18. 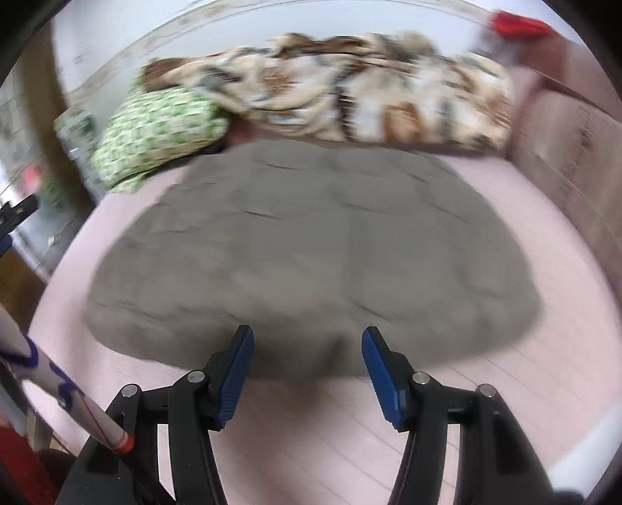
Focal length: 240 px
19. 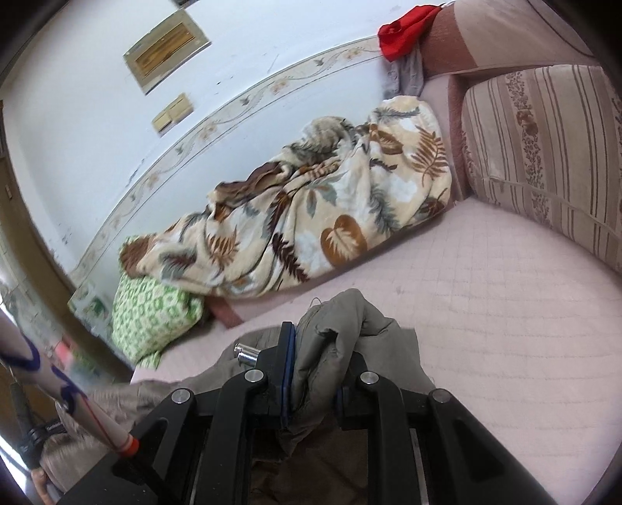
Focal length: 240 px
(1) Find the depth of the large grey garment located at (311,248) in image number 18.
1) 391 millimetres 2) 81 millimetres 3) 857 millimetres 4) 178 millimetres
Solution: 4
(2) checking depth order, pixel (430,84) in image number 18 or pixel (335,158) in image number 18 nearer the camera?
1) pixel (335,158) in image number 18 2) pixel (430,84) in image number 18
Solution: 1
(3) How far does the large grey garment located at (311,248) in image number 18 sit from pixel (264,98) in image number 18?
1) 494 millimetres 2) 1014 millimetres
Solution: 1
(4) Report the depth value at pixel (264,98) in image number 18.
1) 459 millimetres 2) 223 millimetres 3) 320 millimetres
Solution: 1
